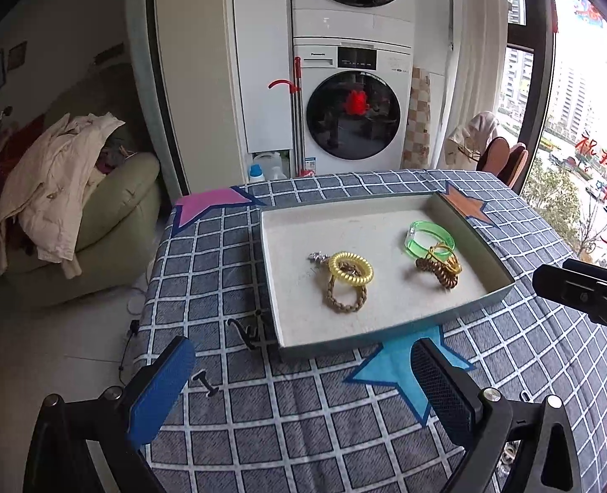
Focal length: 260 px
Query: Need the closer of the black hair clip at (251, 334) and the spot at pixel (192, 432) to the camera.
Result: The spot at pixel (192, 432).
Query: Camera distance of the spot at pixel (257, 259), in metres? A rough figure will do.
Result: 0.33m.
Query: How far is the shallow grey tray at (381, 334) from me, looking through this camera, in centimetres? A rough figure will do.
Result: 22cm.
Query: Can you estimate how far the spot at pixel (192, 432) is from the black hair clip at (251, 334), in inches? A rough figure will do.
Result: 5in.
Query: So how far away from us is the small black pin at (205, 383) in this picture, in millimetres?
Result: 208mm.
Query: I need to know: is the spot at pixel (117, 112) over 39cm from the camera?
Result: Yes.
